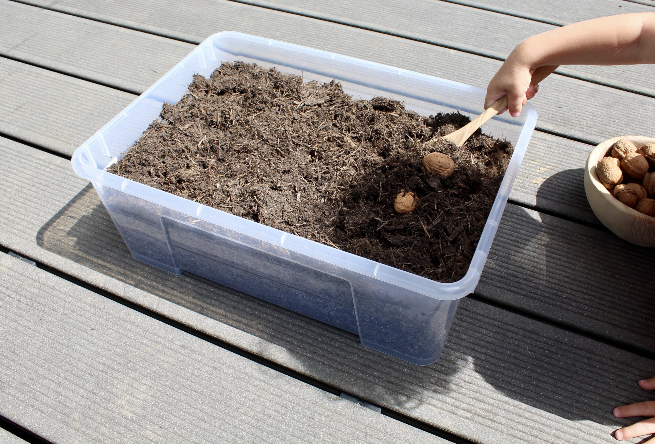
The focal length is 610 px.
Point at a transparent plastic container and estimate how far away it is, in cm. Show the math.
Pixel: (285, 255)
Edges: (82, 147), (484, 261)
Span in pixels = sqrt((484 - 82)**2 + (261 - 147)**2) = 418 px
Physical span ~ 51.0 cm
Distance = focal length * physical span / span in pixels = 610 * 51.0 / 418 = 74.4 cm
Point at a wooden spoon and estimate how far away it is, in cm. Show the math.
Pixel: (493, 110)
Edges: (427, 142), (555, 65)
Span in pixels = sqrt((555 - 427)**2 + (142 - 65)**2) = 149 px
Physical span ~ 19.4 cm
Distance = focal length * physical span / span in pixels = 610 * 19.4 / 149 = 79.4 cm
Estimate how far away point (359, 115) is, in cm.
87.4
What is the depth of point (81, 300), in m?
0.797
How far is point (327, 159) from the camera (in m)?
0.821
